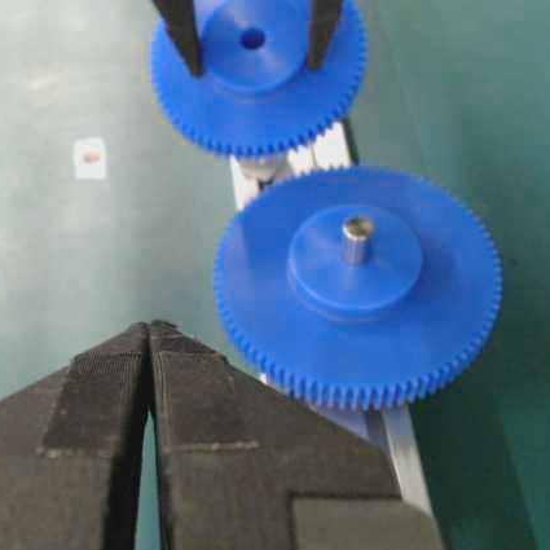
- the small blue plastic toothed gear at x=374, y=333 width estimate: 116 mm
